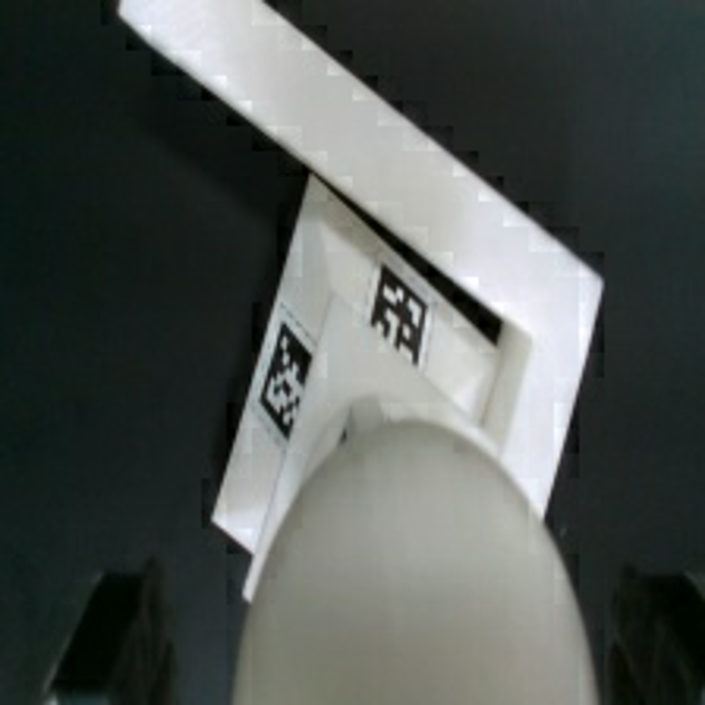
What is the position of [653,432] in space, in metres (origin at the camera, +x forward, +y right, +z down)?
(0.211, 0.125, 0.020)

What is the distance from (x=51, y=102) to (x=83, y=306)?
0.044 metres

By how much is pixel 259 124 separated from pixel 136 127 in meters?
0.057

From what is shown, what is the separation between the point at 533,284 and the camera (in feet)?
0.567

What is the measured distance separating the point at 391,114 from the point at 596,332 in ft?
0.344

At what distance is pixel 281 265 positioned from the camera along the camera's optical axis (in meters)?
0.195

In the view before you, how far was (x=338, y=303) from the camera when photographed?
13.6cm

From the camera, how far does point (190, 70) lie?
160 mm

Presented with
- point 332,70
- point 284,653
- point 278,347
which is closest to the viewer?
point 284,653

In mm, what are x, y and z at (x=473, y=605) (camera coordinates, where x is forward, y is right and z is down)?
(72, 17, 21)

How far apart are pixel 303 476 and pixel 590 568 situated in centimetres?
14.2

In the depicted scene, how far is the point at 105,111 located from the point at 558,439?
0.179 metres

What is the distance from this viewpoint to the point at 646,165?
202mm

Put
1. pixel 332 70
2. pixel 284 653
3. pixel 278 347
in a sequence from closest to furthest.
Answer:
pixel 284 653 → pixel 332 70 → pixel 278 347

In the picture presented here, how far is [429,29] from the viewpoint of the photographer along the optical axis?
192mm

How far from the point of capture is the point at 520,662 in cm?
7.1

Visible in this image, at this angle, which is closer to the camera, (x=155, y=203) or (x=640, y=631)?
(x=640, y=631)

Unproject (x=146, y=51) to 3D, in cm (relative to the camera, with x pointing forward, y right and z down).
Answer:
(18.5, -7.8, -6.2)

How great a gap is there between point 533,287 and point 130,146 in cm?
15.0

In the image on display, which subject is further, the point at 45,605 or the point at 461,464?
the point at 45,605

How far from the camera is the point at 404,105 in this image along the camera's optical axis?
19.3 centimetres

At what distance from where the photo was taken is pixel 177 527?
7.90 inches

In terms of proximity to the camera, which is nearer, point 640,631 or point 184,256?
point 640,631
